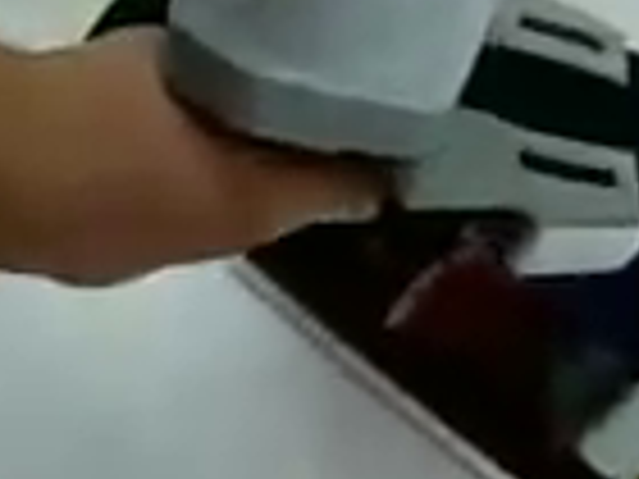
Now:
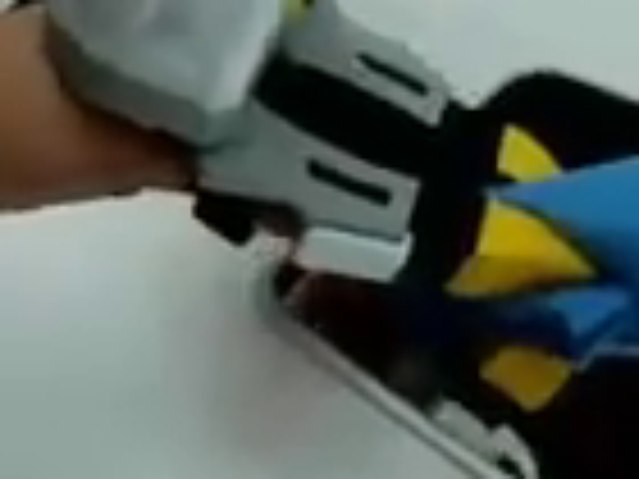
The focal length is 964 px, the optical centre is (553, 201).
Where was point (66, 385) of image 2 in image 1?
[42, 337]
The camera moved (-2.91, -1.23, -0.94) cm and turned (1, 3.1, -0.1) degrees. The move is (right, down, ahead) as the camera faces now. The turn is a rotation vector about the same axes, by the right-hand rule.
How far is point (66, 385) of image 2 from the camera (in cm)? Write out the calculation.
Match in image 1: (42, 337)
Lens distortion: too large to triangulate
Depth by eye ≈ 33.1 cm
